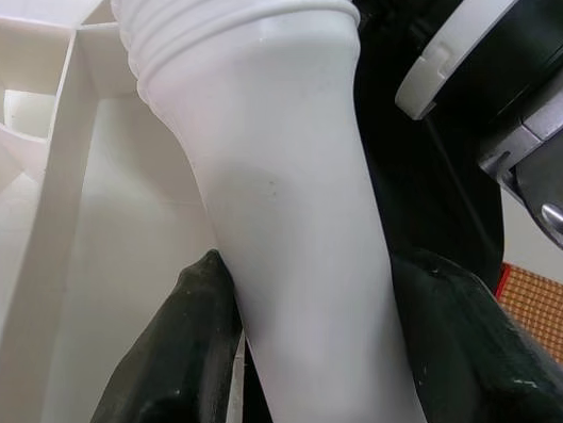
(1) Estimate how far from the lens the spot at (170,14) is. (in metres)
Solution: 0.072
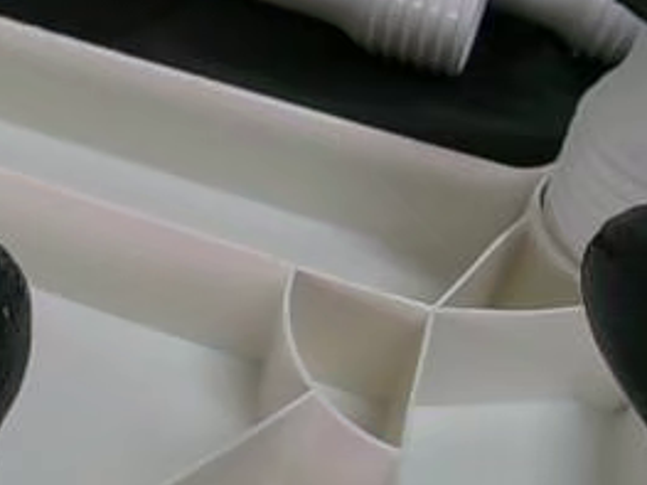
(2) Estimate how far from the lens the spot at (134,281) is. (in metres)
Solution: 0.228
